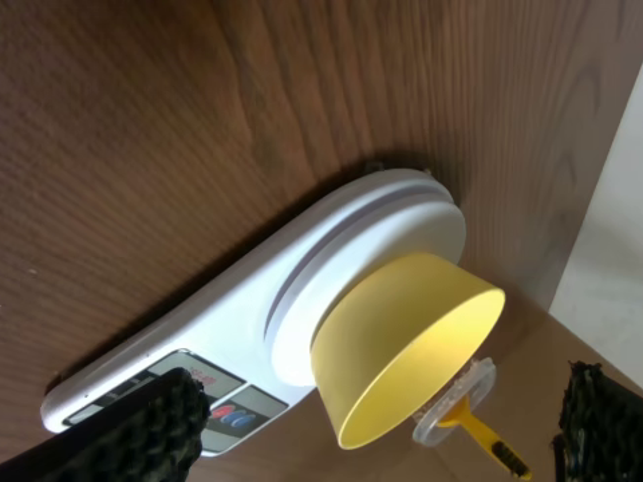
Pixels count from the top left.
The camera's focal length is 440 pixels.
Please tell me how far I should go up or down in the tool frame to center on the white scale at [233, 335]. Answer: Down 2.2 inches.
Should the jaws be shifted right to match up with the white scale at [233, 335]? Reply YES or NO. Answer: NO.
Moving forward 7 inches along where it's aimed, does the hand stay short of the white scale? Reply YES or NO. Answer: NO.
